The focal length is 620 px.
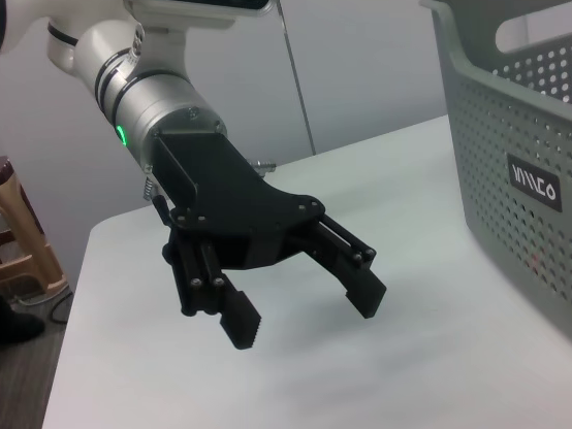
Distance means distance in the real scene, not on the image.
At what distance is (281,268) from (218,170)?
0.214m

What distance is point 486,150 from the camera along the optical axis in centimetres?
41.7

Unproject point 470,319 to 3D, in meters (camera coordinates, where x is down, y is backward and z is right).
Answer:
(0.072, -0.429, 0.127)

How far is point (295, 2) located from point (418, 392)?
20.97 inches

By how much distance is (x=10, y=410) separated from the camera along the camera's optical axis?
172.8 centimetres

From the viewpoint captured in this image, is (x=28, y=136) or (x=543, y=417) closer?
(x=543, y=417)

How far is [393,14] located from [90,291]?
1.594 ft

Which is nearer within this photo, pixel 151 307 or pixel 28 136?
pixel 151 307

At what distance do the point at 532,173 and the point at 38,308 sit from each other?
6.943 ft

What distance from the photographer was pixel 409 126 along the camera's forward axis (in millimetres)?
844

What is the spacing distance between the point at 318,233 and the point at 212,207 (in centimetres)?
6.2

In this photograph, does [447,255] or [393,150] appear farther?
[393,150]

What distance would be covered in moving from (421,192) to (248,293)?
20.7 cm

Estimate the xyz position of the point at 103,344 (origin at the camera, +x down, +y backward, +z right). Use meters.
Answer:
(0.108, -0.521, -0.150)

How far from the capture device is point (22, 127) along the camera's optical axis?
811 millimetres

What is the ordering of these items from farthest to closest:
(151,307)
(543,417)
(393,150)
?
(393,150) → (151,307) → (543,417)

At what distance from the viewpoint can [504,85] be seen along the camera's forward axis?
0.351 meters

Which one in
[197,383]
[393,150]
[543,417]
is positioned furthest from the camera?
[393,150]

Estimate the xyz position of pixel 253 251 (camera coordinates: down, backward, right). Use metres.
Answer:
(0.020, -0.332, -0.017)

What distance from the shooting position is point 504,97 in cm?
35.9

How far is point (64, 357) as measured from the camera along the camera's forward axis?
1.699 feet

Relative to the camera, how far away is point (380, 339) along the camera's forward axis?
435mm

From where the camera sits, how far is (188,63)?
784 millimetres
